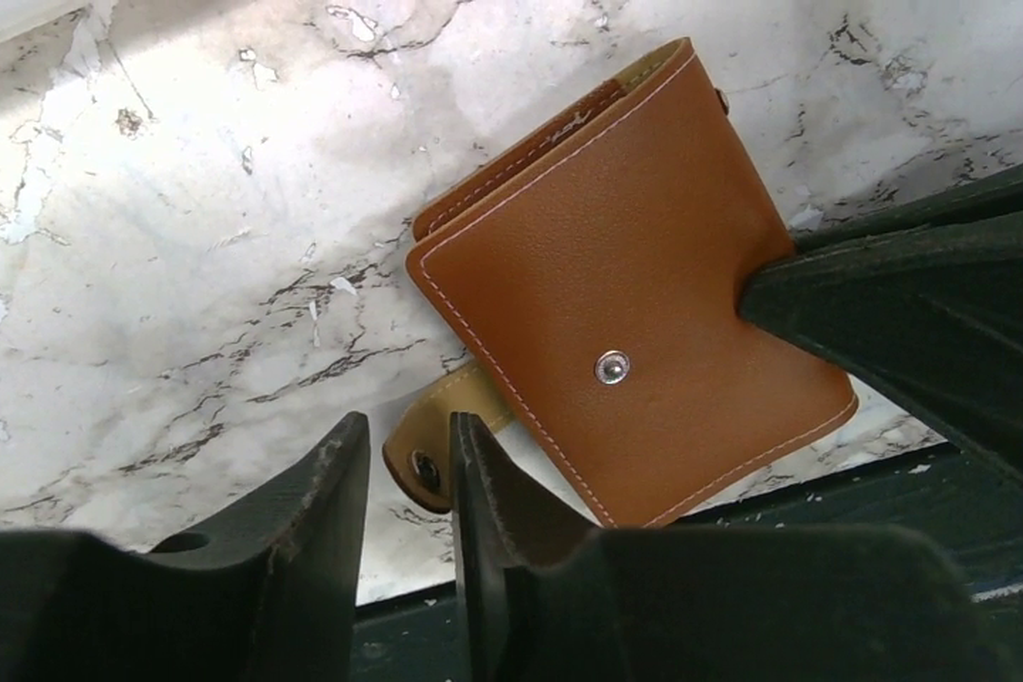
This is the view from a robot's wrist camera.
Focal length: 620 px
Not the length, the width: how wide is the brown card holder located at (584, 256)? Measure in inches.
3.0 inches
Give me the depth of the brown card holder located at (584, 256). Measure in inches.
5.4 inches
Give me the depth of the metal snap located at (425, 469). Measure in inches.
6.2 inches
